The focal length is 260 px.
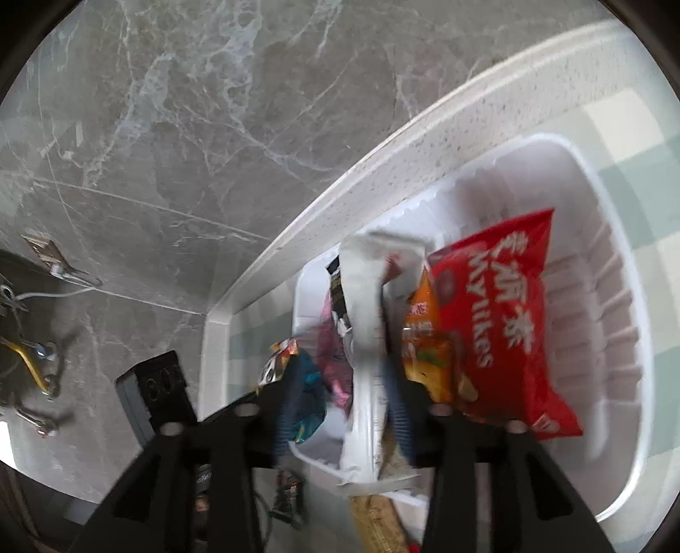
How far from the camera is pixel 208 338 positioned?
600mm

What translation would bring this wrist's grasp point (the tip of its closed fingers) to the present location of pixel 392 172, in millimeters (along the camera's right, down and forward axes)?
(34, -121, 37)

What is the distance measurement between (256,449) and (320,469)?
0.673 ft

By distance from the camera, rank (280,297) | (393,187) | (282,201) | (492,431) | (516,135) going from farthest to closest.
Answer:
(280,297)
(282,201)
(393,187)
(516,135)
(492,431)

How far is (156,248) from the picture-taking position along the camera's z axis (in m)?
0.288

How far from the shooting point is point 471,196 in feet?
0.445

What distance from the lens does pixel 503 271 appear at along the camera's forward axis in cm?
8.2

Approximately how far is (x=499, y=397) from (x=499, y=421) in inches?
0.46

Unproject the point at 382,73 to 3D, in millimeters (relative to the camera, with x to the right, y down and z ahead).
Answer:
(23, -122, 105)

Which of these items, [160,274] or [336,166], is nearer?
[336,166]

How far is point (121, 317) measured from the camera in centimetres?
47.2

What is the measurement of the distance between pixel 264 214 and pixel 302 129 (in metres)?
0.108

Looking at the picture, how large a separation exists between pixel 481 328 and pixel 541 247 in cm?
3.9

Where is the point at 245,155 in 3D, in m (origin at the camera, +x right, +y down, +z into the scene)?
(-0.072, -0.102, 0.165)

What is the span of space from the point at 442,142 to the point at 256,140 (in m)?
0.125

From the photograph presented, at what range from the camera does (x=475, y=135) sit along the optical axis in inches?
4.84

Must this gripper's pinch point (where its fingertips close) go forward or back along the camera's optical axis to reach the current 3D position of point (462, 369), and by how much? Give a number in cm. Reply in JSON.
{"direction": "back", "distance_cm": 3.7}

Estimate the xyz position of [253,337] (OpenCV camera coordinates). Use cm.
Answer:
(-15.1, 7.7, 42.6)

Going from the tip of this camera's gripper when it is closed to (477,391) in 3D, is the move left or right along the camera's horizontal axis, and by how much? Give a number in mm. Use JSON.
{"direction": "right", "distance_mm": 52}

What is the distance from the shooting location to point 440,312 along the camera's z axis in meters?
0.107

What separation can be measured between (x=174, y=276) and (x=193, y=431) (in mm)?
405

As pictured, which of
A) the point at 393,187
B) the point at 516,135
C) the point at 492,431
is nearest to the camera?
the point at 492,431

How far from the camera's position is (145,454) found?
0.047 metres

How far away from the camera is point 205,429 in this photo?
0.064 m

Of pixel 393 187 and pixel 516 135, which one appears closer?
pixel 516 135

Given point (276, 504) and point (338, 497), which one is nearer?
point (338, 497)

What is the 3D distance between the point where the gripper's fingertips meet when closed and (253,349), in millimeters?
335
